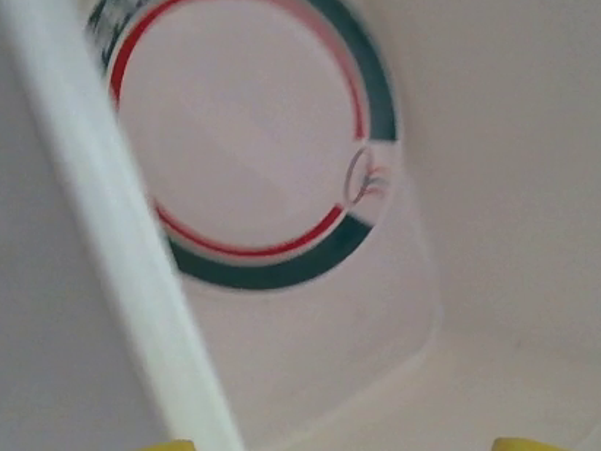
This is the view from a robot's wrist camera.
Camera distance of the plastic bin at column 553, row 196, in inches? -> The camera is 10.8 in from the plastic bin at column 553, row 196.
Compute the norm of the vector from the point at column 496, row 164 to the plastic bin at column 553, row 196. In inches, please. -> Around 1.4 in.
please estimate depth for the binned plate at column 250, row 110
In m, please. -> About 0.297 m.
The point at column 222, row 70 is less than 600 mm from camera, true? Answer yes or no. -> yes
